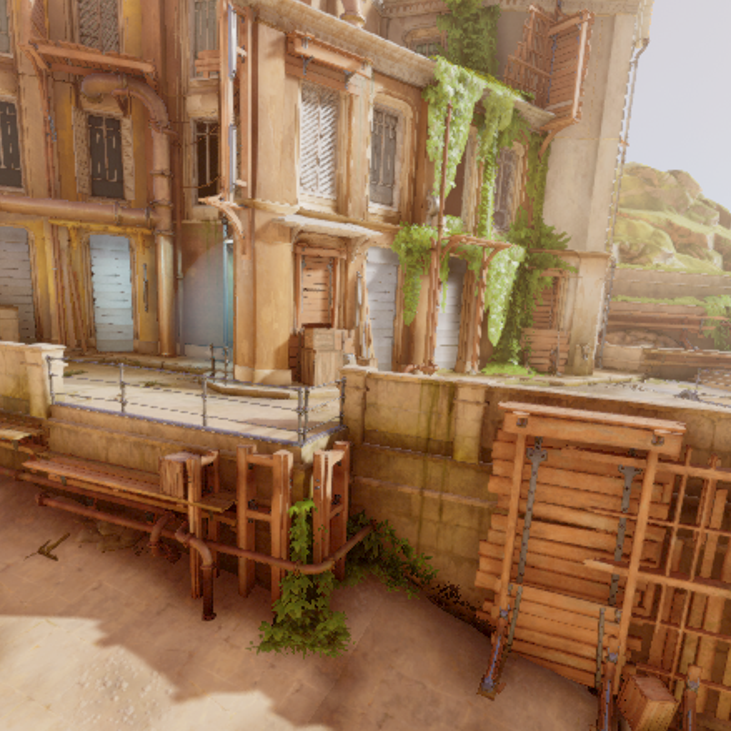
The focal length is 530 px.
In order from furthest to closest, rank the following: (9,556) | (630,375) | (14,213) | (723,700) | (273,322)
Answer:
(630,375)
(14,213)
(273,322)
(9,556)
(723,700)

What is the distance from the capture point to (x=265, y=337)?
1410 centimetres

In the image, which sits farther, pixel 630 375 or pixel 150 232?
pixel 630 375

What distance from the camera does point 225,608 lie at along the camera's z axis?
9.08 metres

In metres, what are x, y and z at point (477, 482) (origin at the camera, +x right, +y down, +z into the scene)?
(2.08, 2.19, 9.59)

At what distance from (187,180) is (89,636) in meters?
14.8

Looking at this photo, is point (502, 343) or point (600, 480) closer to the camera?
point (600, 480)

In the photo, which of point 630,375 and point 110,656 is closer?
point 110,656

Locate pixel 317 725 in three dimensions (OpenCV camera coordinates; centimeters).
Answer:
(-69, 519, 722)

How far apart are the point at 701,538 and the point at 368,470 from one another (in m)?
5.90

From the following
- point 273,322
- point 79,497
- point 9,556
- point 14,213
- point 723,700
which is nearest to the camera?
point 723,700

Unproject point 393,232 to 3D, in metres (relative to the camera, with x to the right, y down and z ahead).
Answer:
(0.89, -3.88, 16.40)

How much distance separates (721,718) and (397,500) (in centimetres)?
661

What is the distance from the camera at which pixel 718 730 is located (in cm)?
792

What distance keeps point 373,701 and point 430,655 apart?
4.63ft

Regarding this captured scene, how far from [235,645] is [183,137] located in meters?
16.2

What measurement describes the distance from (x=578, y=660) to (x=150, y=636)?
725cm

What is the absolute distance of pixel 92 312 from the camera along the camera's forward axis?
19.2 meters

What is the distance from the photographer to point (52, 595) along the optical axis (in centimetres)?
917

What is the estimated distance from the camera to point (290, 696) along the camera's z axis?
764 centimetres

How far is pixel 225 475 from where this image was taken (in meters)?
9.59

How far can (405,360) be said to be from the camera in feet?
56.8

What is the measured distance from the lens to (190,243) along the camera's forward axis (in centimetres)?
1874
